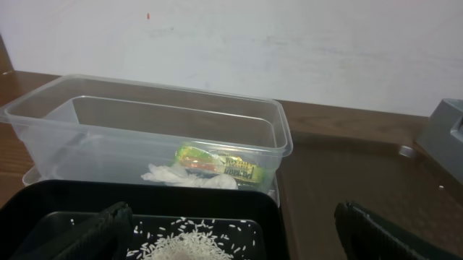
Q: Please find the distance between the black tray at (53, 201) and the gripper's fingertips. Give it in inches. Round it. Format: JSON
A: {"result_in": 10}
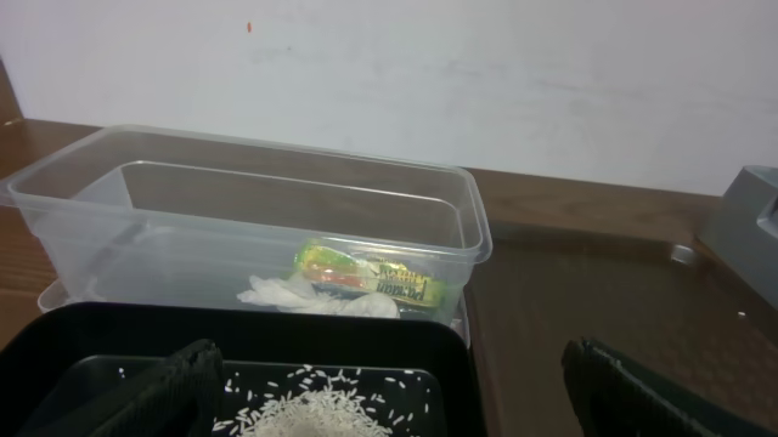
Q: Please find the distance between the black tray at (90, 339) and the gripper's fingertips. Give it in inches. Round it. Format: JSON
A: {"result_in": 10}
